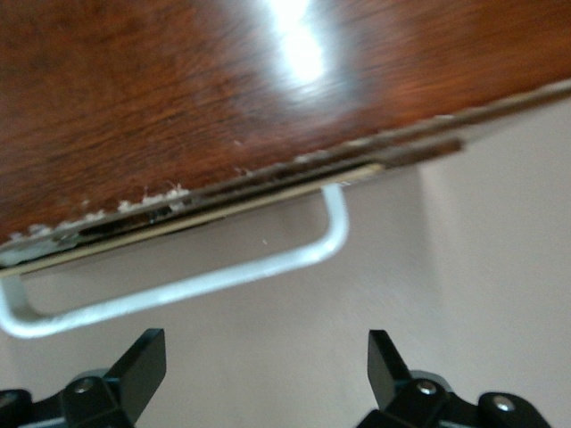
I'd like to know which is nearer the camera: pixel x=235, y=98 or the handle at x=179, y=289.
pixel x=235, y=98
